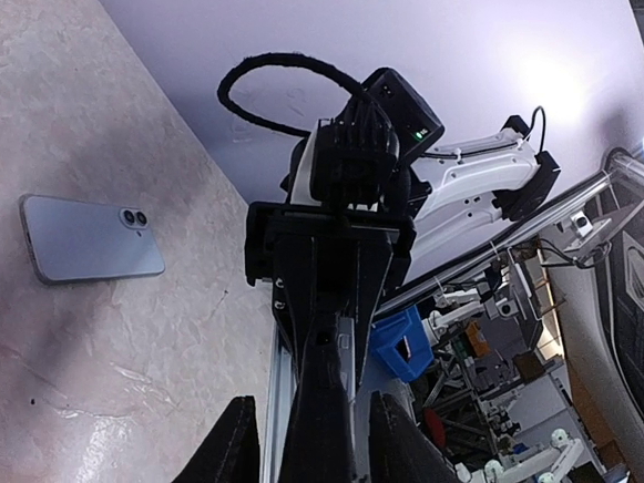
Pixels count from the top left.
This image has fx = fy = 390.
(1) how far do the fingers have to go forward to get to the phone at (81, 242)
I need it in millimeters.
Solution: Around 179 mm
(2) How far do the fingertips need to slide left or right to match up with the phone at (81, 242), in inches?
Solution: 7.1 in left
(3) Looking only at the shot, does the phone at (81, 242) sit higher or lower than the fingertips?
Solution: Higher
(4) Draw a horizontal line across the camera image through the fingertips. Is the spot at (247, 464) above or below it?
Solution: Below
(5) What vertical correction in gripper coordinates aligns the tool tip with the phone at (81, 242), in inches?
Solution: 2.0 in down
